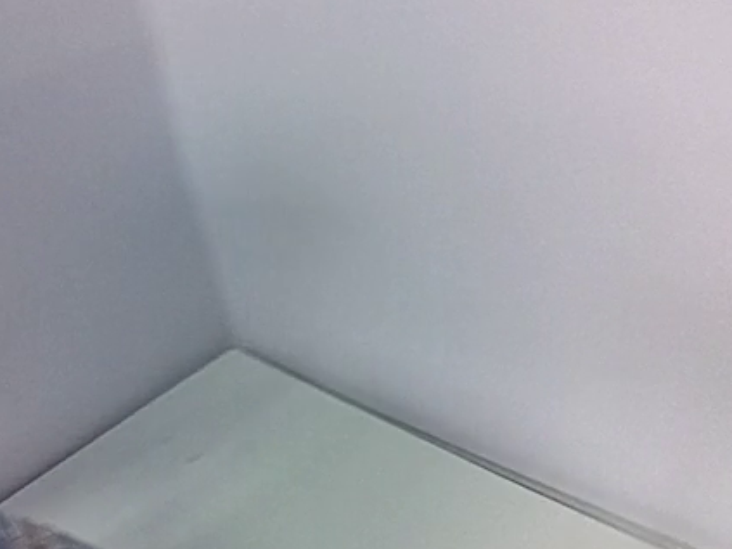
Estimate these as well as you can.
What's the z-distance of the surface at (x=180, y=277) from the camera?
Roughly 833 mm.

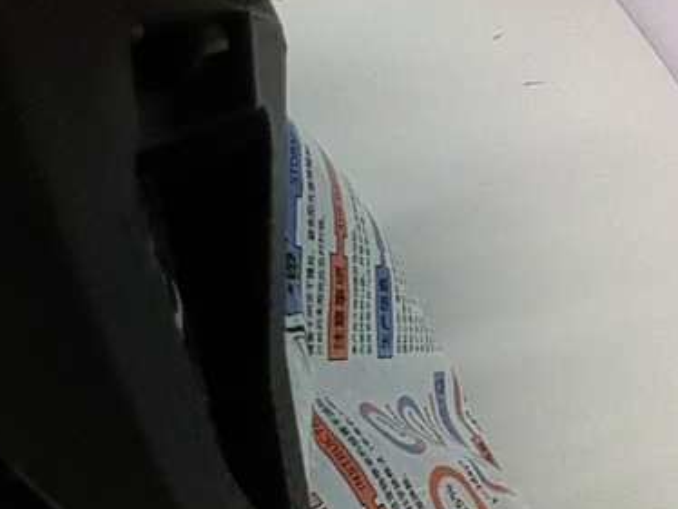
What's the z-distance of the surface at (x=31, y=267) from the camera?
Roughly 33 mm.

